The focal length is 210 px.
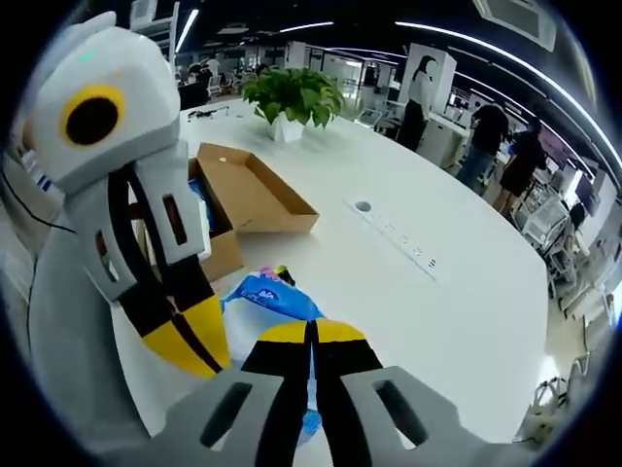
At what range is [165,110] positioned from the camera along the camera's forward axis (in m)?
0.062

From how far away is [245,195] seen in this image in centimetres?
38.4

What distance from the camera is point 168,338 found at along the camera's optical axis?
0.232ft

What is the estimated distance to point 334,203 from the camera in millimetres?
482

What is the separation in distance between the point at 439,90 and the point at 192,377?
18.772 ft

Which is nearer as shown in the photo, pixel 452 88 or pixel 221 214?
pixel 221 214

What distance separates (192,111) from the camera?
116.5 centimetres

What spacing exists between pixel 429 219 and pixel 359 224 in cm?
21.6

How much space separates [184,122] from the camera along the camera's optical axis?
96.9 centimetres

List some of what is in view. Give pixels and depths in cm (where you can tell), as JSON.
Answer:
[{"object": "potted plant", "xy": [292, 97], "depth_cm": 57.2}, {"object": "brown cardboard shoe box", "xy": [219, 233]}, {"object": "white table", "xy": [418, 302], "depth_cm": 31.1}]

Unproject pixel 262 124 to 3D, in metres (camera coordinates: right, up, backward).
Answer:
(-0.237, 0.522, -0.894)

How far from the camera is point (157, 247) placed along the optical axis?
0.080 m

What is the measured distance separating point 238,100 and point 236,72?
15.991 ft

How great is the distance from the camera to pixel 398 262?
0.373 meters

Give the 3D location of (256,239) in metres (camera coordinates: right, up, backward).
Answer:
(-0.104, -0.018, -0.378)

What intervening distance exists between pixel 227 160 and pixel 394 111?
11.936ft

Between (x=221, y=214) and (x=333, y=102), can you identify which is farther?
(x=333, y=102)

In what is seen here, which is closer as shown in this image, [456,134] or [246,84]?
[246,84]
